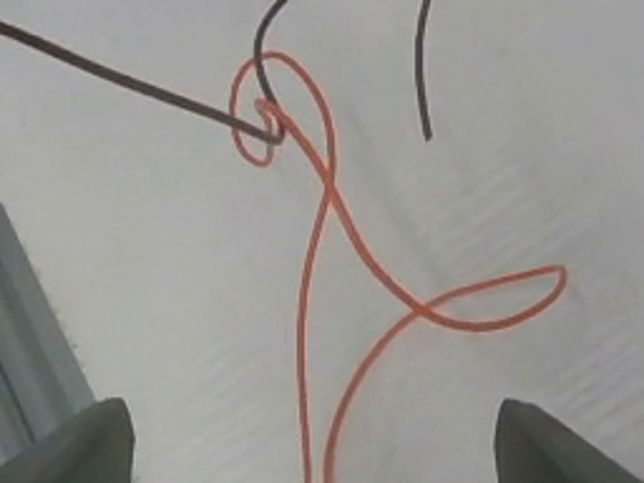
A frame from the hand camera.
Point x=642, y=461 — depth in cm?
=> 25.6 centimeters
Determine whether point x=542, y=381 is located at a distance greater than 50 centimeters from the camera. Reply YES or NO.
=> NO
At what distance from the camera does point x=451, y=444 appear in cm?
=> 27.4 centimeters
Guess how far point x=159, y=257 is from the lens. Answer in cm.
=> 32.1 centimeters
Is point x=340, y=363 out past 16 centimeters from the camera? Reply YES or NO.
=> YES
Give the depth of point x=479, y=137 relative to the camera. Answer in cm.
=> 29.6 centimeters
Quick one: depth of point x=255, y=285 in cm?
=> 30.7 centimeters
